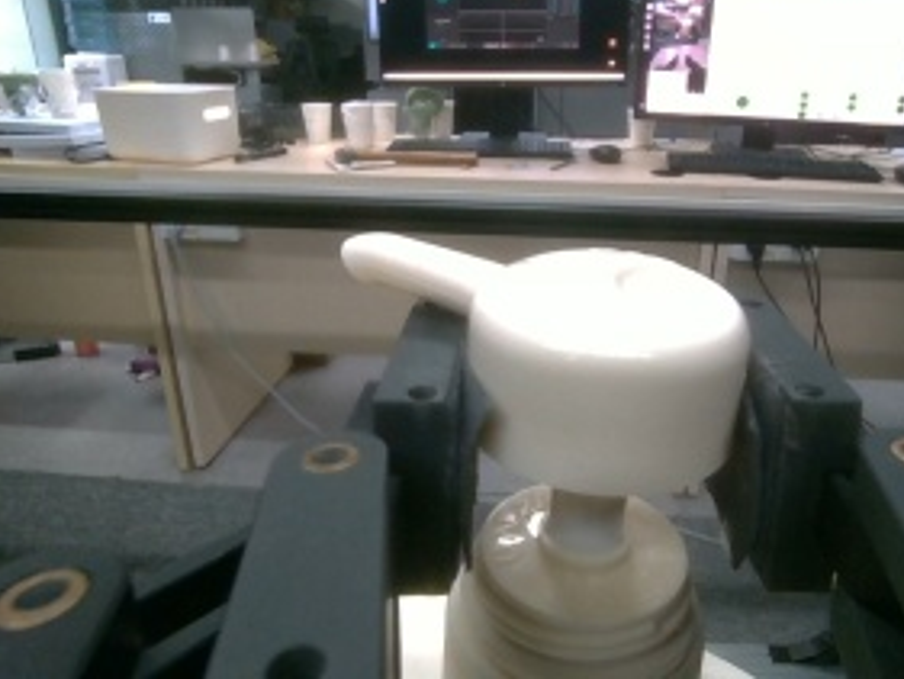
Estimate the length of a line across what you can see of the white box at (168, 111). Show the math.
Physical span ≈ 14.8 cm
Edge pixels: (168, 85), (168, 159)
Span in pixels = 159 - 85 = 74 px
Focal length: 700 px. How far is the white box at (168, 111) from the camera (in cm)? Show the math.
Distance from the camera = focal length × physical span / span in pixels = 700 × 14.8 / 74 = 140.0 cm
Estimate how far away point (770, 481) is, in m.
0.080
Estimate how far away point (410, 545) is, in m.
0.079
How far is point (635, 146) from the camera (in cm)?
174.0
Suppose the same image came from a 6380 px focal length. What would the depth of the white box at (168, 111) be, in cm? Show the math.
Distance from the camera = focal length × physical span / span in pixels = 6380 × 14.8 / 74 = 1276.0 cm
